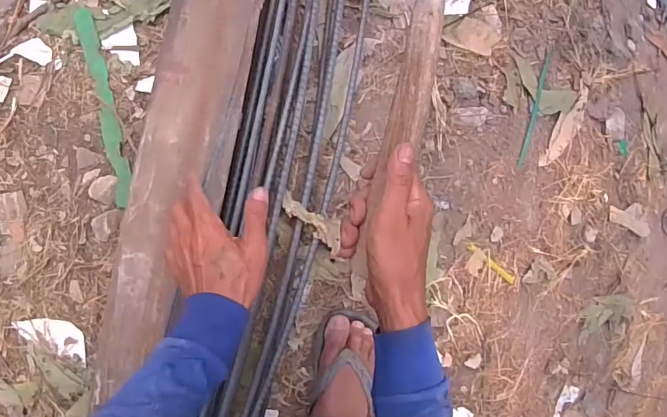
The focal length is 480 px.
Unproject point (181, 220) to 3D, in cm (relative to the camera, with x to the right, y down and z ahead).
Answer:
(-15.6, 1.3, 47.4)

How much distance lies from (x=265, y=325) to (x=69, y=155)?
1.195 ft

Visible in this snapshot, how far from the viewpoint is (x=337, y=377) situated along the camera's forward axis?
24.76 inches

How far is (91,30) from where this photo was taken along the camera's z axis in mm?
586

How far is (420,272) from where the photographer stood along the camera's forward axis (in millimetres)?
399

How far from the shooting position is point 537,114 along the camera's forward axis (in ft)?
2.420

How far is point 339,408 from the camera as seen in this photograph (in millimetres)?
623

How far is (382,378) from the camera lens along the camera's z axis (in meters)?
0.416

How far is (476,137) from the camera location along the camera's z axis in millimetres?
711

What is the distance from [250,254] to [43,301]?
0.356 m

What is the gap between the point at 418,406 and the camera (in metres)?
0.385

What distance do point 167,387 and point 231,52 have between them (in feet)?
1.306

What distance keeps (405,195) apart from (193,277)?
0.720 feet

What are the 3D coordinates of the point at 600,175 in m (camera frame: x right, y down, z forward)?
(0.491, -0.052, 0.757)

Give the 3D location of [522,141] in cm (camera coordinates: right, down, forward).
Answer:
(31.6, -10.2, 73.1)

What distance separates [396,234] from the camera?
1.294 feet

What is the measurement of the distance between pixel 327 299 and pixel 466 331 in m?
0.233

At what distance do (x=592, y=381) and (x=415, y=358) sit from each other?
59.6cm
